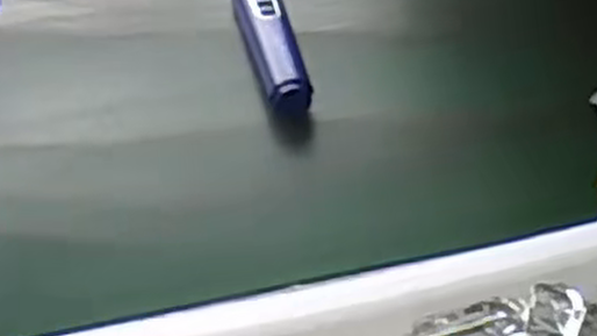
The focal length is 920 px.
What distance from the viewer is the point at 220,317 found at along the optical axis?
45.1 centimetres

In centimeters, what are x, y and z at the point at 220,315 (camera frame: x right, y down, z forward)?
(-3.9, 7.3, 45.4)

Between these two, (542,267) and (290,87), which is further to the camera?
(290,87)

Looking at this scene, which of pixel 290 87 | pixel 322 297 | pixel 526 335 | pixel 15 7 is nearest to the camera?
pixel 526 335

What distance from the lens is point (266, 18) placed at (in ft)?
2.212

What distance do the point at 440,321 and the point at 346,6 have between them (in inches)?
14.79

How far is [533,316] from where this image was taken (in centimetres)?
42.4

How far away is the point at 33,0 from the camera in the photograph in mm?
709

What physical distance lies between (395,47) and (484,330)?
0.380 m

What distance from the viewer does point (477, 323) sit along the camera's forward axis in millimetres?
428

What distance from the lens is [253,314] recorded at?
45.2cm

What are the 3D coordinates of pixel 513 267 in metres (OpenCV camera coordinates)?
(0.103, 0.048, 0.443)

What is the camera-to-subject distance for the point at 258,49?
665mm

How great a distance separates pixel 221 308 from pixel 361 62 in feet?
1.108

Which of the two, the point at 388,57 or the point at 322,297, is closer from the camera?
the point at 322,297

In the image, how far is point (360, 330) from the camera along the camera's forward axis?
42.8 centimetres

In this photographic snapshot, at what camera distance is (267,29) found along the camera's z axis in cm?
67.1

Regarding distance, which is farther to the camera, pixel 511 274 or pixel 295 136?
pixel 295 136

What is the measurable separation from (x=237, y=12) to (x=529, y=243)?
0.332 meters

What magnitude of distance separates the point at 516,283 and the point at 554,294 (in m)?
0.018

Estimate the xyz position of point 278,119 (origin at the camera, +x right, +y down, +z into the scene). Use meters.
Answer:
(-0.014, -0.034, 0.642)

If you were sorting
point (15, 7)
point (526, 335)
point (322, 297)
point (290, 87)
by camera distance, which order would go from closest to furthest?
point (526, 335) < point (322, 297) < point (290, 87) < point (15, 7)

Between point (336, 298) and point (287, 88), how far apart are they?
21.0 centimetres
